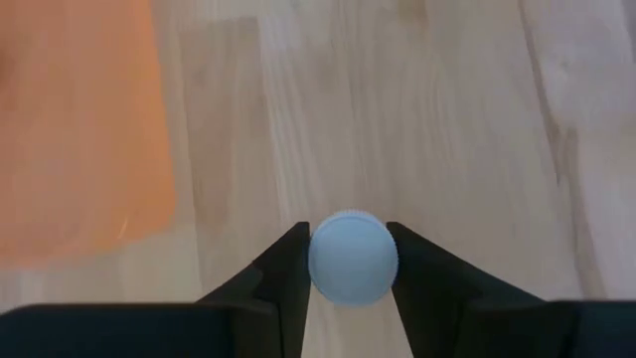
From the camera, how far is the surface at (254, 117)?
It's about 17.8 centimeters away.
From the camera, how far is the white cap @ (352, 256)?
It's about 9.2 centimeters away.
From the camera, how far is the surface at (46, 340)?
It's about 3.7 centimeters away.
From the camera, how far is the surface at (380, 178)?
It's about 16.7 centimeters away.
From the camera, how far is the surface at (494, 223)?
It's about 15.8 centimeters away.
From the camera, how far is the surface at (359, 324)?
It's about 16.0 centimeters away.
